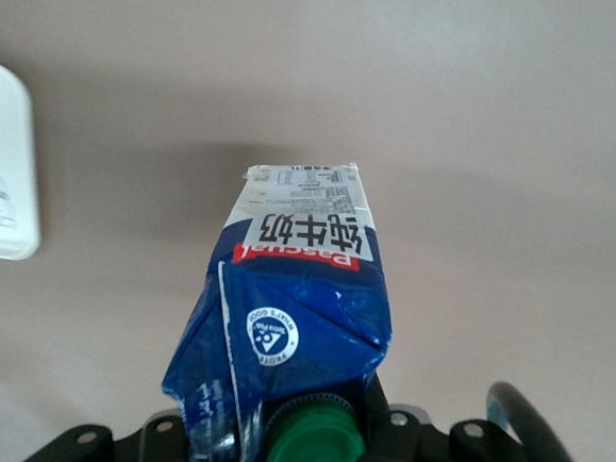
From the look of it, the tray @ (3, 155) is 451 mm from the camera.
As the crow flies, pixel (113, 243) to the milk @ (299, 284) is 441 mm.
distance from pixel (375, 439) to pixel (388, 199) is roughly 382 mm
Seen from the camera, pixel (163, 7) lies at a depth of 399 mm.
As for the milk @ (299, 284) and pixel (388, 199), the farther away is pixel (388, 199).
